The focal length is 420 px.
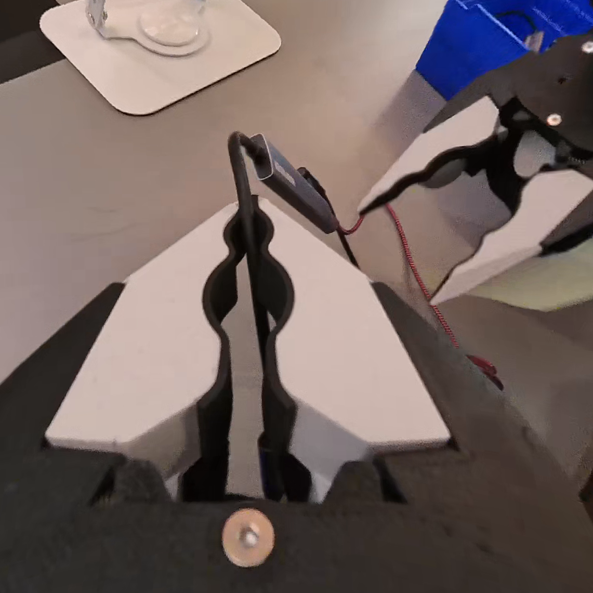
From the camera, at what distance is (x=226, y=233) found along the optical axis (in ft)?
0.367

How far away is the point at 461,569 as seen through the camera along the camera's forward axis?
0.174 feet

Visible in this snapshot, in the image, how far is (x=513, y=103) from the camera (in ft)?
0.821

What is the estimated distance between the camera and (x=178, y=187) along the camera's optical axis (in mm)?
356

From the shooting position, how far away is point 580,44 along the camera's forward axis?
0.231m

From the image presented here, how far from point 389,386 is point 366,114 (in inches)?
17.64

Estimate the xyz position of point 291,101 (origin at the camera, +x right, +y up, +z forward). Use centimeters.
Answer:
(-0.7, 21.4, 43.5)

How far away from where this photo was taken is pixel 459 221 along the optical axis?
0.441 meters

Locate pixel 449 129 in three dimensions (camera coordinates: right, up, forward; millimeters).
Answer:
(92, 105, 260)

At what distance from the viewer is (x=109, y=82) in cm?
36.8

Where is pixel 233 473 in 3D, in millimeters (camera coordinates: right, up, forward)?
(-45, -116, 294)

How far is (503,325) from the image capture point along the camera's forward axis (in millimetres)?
409

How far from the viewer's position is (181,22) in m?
0.414

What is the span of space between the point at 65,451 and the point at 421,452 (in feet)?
0.174
